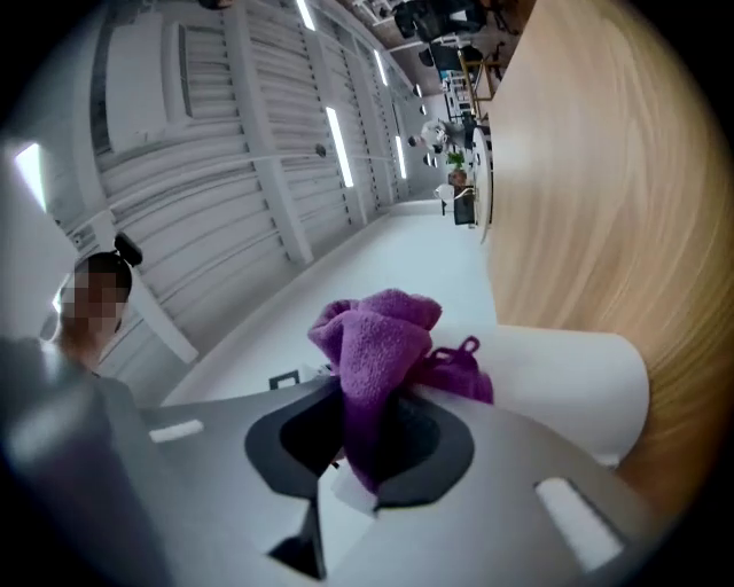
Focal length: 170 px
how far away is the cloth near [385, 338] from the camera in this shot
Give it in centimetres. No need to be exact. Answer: about 8cm
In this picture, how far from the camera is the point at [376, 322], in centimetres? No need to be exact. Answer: about 8cm
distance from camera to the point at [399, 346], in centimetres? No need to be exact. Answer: about 8cm
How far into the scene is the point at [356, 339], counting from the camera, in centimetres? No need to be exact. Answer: about 8cm
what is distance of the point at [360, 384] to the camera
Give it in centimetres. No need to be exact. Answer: about 8cm
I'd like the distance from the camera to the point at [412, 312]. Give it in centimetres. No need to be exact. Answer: about 9cm
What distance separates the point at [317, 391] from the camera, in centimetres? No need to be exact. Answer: about 7cm
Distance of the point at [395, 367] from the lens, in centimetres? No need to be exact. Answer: about 8cm
